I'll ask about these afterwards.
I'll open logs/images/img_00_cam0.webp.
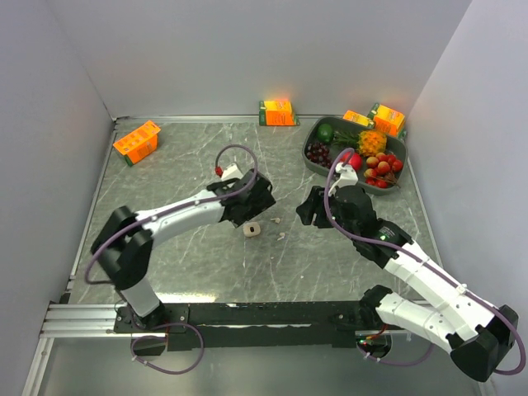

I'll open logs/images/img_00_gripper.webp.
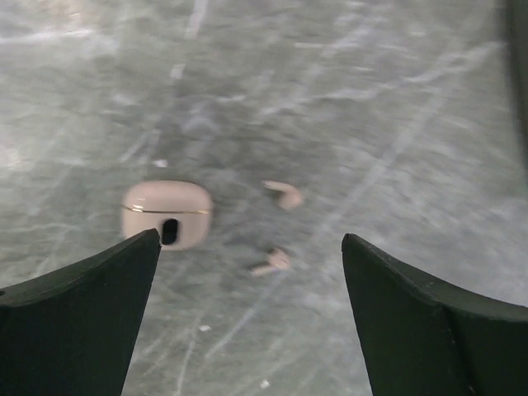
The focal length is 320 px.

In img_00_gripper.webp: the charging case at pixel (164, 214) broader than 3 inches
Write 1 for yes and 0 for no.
0
